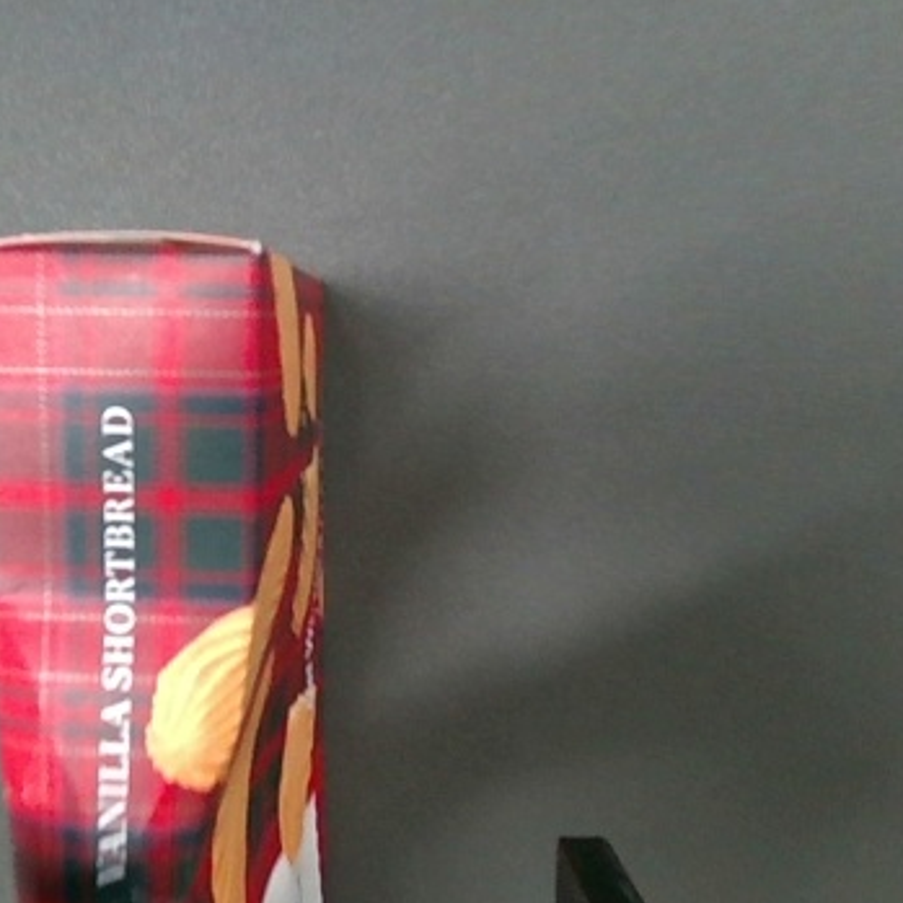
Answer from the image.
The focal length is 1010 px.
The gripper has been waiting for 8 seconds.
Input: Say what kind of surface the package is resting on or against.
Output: a plain grey surface
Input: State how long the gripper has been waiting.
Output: 8 seconds
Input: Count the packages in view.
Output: one
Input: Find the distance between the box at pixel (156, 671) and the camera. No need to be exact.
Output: 5 in
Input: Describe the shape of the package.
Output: rectangular box
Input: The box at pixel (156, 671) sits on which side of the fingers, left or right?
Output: left
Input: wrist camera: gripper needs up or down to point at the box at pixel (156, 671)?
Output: up
